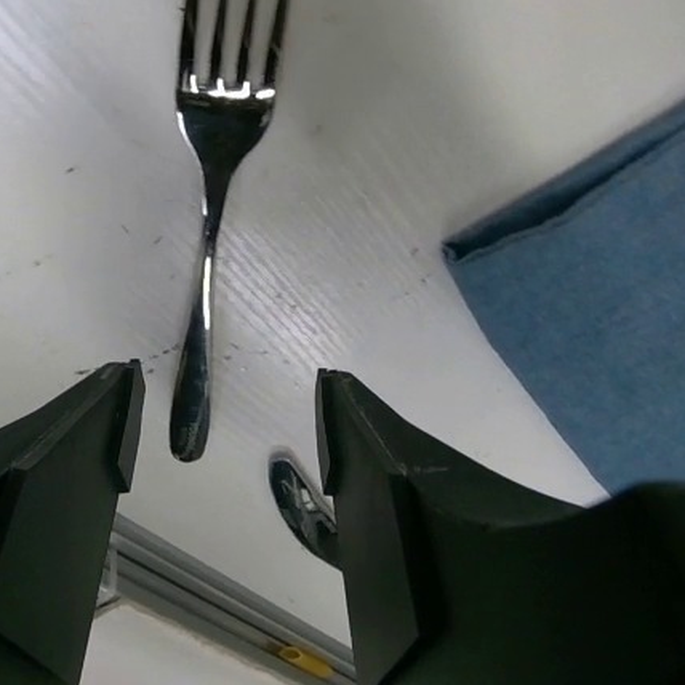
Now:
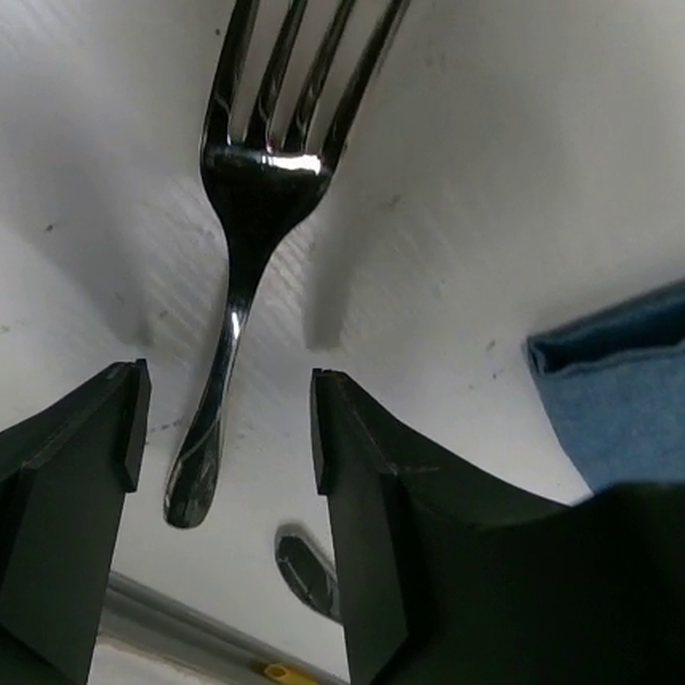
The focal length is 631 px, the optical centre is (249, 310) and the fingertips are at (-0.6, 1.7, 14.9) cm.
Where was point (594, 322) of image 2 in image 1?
[486, 221]
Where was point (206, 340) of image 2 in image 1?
[192, 262]
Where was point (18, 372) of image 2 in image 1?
[47, 305]
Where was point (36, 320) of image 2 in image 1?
[60, 254]
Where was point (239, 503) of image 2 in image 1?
[232, 428]
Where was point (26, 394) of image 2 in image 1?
[52, 325]
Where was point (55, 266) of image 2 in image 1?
[75, 204]
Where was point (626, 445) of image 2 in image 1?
[537, 332]
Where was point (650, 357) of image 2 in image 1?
[526, 236]
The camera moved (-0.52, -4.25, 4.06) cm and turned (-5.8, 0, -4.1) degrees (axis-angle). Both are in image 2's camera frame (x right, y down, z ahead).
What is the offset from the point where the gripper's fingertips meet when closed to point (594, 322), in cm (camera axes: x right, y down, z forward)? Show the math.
In image 1: (486, 221)
Lens distortion: small
Corrected for the turn = (486, 221) rotated by (5.8, 0, 4.1) degrees = (499, 172)
Disparity in y = 172 − 322 = -150 px
Pixels from centre = 172 − 310 = -138 px
Depth = (focal length × move down − pixels from centre × move ahead) ÷ disparity = (631 × (-4.25) − (-138) × 4.06) ÷ (-150) = (-2681.75 − (-560.28)) ÷ (-150) = -2121.47 ÷ (-150) = 14.1 cm
Right of the camera = (x − centre x) × depth ÷ focal length = (594 − 249) × 14.1 ÷ 631 = 7.7 cm
Down from the camera = (y − centre y) × depth ÷ focal length = (322 − 310) × 14.1 ÷ 631 = 0.3 cm
From the fingertips = (right, down, depth) − fingertips = (7.7, 0.3, 14.1) − (-0.6, 1.7, 14.9) = (8.3, -1.4, -0.8) cm
Is that point where the fingertips would close? no
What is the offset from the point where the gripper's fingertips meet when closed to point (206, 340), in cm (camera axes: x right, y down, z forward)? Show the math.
In image 1: (192, 262)
Lens distortion: small
Corrected for the turn = (192, 262) rotated by (5.8, 0, 4.1) degrees = (197, 193)
Disparity in y = 193 − 340 = -147 px
Pixels from centre = 193 − 310 = -117 px
Depth = (focal length × move down − pixels from centre × move ahead) ÷ disparity = (631 × (-4.25) − (-117) × 4.06) ÷ (-147) = (-2681.75 − (-475.02)) ÷ (-147) = -2206.73 ÷ (-147) = 15.0 cm
Right of the camera = (x − centre x) × depth ÷ focal length = (206 − 249) × 15.0 ÷ 631 = -1.0 cm
Down from the camera = (y − centre y) × depth ÷ focal length = (340 − 310) × 15.0 ÷ 631 = 0.7 cm
From the fingertips = (right, down, depth) − fingertips = (-1.0, 0.7, 15.0) − (-0.6, 1.7, 14.9) = (-0.4, -1.0, 0.1) cm
Is that point where the fingertips would close? maybe
